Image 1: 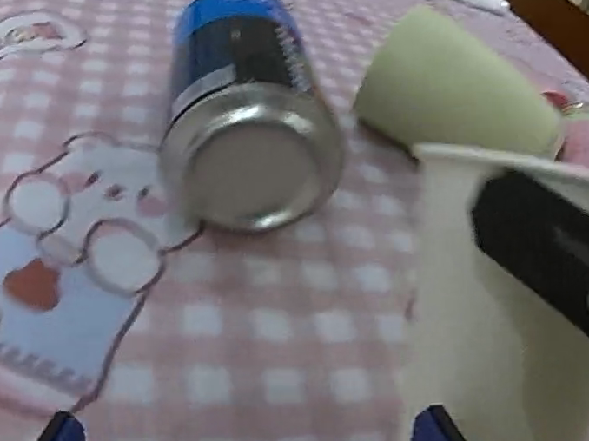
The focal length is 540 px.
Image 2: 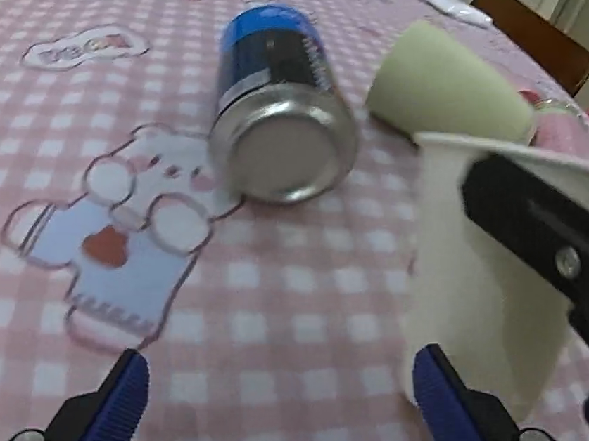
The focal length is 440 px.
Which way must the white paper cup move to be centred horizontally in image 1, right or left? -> left
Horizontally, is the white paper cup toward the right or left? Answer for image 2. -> right
